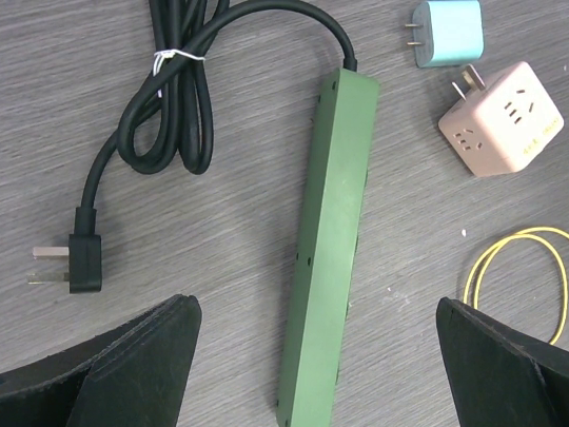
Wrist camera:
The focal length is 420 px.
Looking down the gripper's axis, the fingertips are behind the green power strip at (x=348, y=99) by 15.9 centimetres.
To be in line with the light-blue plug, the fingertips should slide 9.1 centimetres right.
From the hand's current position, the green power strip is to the right.
